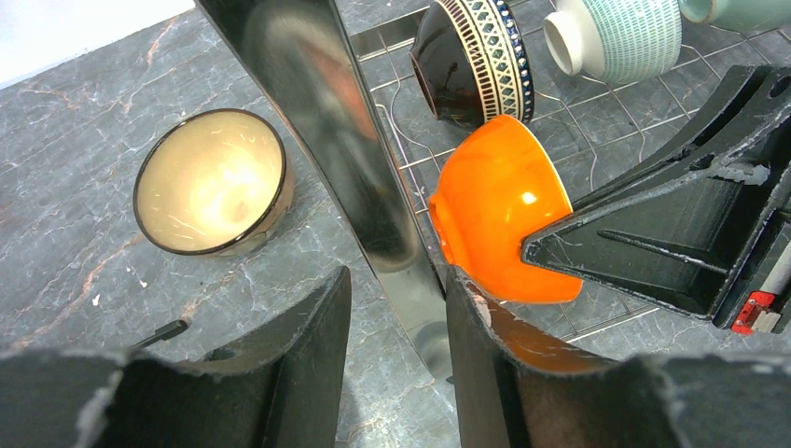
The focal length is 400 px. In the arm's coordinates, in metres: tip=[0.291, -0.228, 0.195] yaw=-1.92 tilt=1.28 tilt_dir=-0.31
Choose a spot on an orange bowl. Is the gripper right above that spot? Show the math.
Orange bowl: at (498, 200)
Going straight down, the gripper lands at: (396, 275)
Offset right in the image: about 0.045 m
Offset up in the image: about 0.046 m
Image right, in the arm's axes = (cos(yaw), sin(yaw)) = (cos(-1.92), sin(-1.92)) = (-0.342, -0.940)
Image up, in the arm's axes = (-sin(yaw), cos(yaw)) = (0.940, -0.342)
Move = offset right * image right + offset up * image up = 0.045 * (-0.342, -0.940) + 0.046 * (0.940, -0.342) = (0.028, -0.058) m
New position = tip + move = (0.291, -0.228) + (0.028, -0.058) = (0.319, -0.286) m
Length of the move = sqrt(0.028^2 + (-0.058)^2) = 0.064 m
Lined up (within 0.02 m)? 0.064 >= 0.02, so no
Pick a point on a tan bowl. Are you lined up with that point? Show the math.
Tan bowl: at (213, 198)
Going straight down, the gripper lands at: (396, 275)
Offset right in the image: about -0.194 m
Offset up in the image: about 0.126 m
Image right, in the arm's axes = (cos(yaw), sin(yaw)) = (cos(-1.92), sin(-1.92)) = (-0.342, -0.940)
Image up, in the arm's axes = (-sin(yaw), cos(yaw)) = (0.940, -0.342)
Move = offset right * image right + offset up * image up = -0.194 * (-0.342, -0.940) + 0.126 * (0.940, -0.342) = (0.185, 0.139) m
New position = tip + move = (0.291, -0.228) + (0.185, 0.139) = (0.476, -0.089) m
Length of the move = sqrt(0.185^2 + 0.139^2) = 0.231 m
Lined up (within 0.02 m)? 0.231 >= 0.02, so no
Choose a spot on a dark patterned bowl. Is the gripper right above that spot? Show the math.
Dark patterned bowl: at (470, 64)
Going straight down, the gripper lands at: (396, 275)
Offset right in the image: about 0.039 m
Offset up in the image: about 0.147 m
Image right, in the arm's axes = (cos(yaw), sin(yaw)) = (cos(-1.92), sin(-1.92)) = (-0.342, -0.940)
Image up, in the arm's axes = (-sin(yaw), cos(yaw)) = (0.940, -0.342)
Move = offset right * image right + offset up * image up = 0.039 * (-0.342, -0.940) + 0.147 * (0.940, -0.342) = (0.125, -0.087) m
New position = tip + move = (0.291, -0.228) + (0.125, -0.087) = (0.416, -0.315) m
Length of the move = sqrt(0.125^2 + (-0.087)^2) = 0.152 m
Lined up (within 0.02 m)? 0.152 >= 0.02, so no
